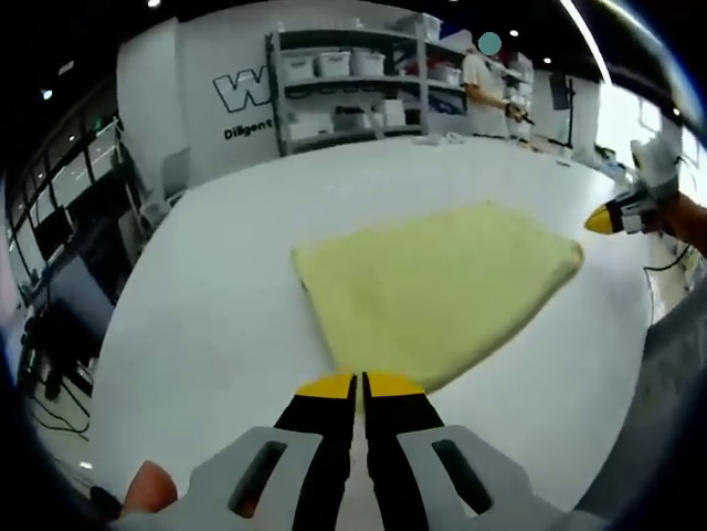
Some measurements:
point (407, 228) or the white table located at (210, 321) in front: the white table located at (210, 321)
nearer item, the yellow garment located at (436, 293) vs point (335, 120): the yellow garment located at (436, 293)
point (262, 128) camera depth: 80.6 in
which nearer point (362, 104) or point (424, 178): point (424, 178)
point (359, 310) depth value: 8.0 in
